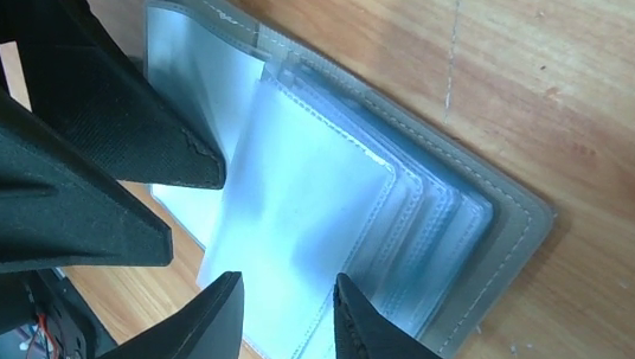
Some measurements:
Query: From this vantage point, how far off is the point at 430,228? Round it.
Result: Approx. 13 cm
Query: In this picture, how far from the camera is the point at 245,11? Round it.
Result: Approx. 17 cm
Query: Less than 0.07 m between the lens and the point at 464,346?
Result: No
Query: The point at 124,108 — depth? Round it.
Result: Approx. 19 cm
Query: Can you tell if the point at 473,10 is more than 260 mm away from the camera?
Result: No
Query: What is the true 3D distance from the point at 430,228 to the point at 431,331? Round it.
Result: Approx. 3 cm
